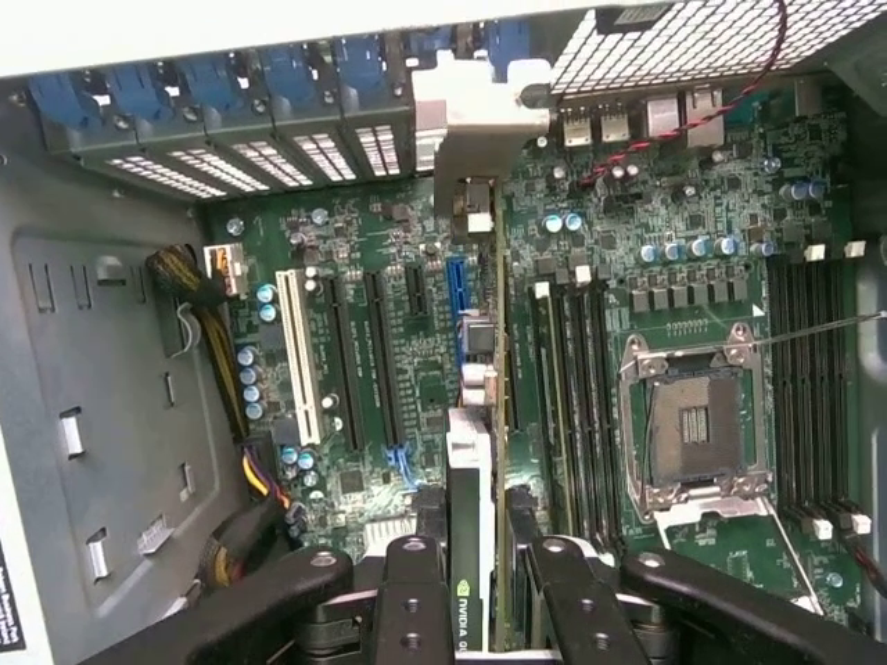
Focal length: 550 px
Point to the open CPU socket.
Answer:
x=693, y=424
